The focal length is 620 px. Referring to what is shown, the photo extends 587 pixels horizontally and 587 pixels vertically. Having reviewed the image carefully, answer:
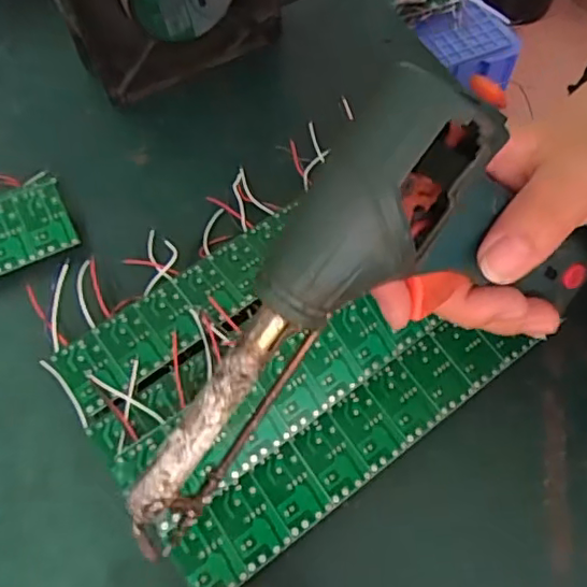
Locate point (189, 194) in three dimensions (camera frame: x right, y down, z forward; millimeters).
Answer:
(-58, -57, 355)

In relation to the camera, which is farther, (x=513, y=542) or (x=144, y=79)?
(x=144, y=79)

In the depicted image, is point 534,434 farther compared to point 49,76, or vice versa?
point 49,76

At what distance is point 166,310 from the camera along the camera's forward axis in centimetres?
29.9

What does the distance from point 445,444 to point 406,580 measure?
0.058m

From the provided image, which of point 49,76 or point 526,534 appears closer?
point 526,534

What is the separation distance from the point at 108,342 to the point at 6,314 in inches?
2.42

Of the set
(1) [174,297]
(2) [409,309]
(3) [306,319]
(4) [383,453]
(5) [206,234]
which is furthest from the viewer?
(5) [206,234]

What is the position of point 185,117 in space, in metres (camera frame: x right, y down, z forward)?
(-0.066, -0.108, 0.383)

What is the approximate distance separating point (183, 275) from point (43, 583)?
13.4 centimetres

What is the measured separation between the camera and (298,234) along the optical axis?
186 millimetres

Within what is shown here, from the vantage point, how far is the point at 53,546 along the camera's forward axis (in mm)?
273

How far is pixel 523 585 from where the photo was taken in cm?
26.7

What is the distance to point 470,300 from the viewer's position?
0.234 metres

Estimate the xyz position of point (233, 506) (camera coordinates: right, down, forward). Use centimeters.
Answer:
(-2.3, 8.4, 26.5)

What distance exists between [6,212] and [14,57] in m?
0.129

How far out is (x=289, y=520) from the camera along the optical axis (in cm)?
26.3

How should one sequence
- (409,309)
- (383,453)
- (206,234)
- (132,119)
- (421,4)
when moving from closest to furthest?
1. (409,309)
2. (383,453)
3. (206,234)
4. (132,119)
5. (421,4)

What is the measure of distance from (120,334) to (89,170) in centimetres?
11.3

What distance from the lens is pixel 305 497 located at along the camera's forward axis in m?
0.267

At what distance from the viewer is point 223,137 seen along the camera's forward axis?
1.275ft

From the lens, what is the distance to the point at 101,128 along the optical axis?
14.58 inches

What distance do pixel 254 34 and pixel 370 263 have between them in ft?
0.859
